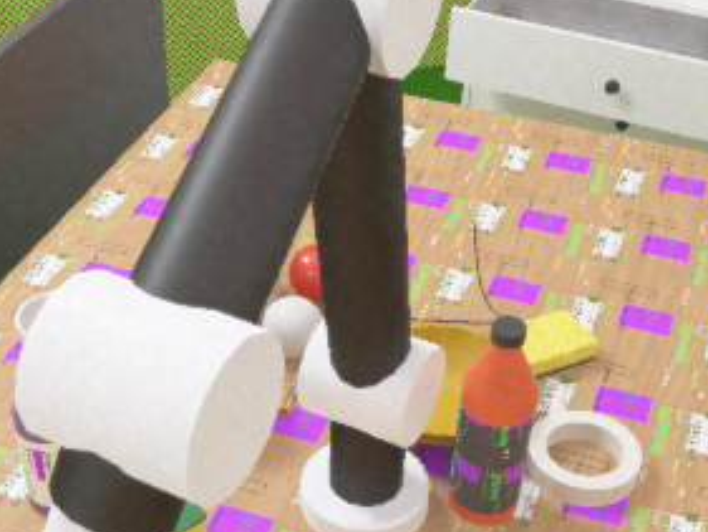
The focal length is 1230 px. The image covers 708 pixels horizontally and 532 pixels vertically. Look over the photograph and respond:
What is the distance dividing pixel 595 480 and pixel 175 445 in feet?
2.29

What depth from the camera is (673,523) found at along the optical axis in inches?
45.38

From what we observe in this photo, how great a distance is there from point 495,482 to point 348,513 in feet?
0.45

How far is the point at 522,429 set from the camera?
1.08 meters

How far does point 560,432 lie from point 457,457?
0.16m

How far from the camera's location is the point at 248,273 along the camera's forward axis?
621 millimetres

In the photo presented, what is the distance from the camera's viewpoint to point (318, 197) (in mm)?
877

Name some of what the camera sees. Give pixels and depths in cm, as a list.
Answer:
- bottle (495, 427): 106.6 cm
- ball (293, 323): 128.5 cm
- sponge (558, 344): 132.1 cm

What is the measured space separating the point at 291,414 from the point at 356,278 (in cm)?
37.0

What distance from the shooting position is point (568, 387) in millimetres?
1306

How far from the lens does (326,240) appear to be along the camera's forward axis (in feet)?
2.96

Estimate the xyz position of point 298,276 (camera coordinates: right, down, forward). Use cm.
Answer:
(-6.2, 1.1, 137.9)

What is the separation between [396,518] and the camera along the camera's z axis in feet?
3.60

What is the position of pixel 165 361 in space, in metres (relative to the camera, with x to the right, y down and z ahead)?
(-0.087, 0.044, 0.559)

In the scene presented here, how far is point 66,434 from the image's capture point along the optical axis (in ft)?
1.91
